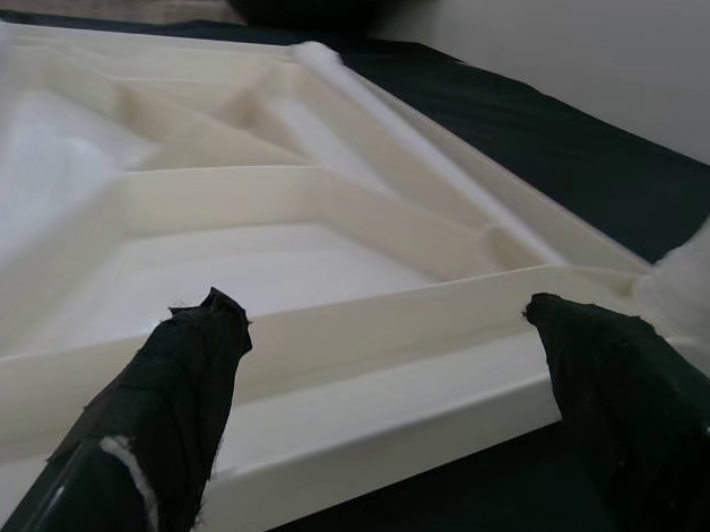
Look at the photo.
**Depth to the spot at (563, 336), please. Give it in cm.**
8.7

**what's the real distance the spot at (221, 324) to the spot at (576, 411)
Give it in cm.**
6.8

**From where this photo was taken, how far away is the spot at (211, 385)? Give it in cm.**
8.2

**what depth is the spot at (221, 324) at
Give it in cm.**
8.9

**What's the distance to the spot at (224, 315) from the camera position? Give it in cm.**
9.2

